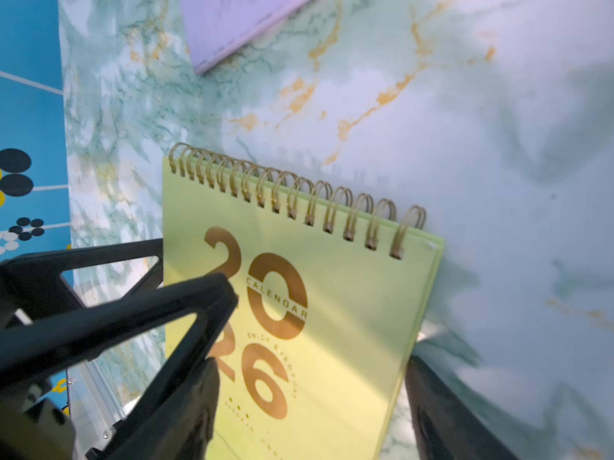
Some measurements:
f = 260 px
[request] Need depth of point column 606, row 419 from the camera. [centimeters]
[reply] The distance from the camera to point column 606, row 419 is 7.2 cm.
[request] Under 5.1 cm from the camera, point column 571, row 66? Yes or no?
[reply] no
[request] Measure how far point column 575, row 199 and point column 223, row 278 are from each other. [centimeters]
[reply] Going straight from point column 575, row 199 to point column 223, row 278 covers 11.1 cm.
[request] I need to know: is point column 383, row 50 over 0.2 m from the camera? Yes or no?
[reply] no
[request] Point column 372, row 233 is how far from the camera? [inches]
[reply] The distance between the lens and point column 372, row 233 is 3.6 in.
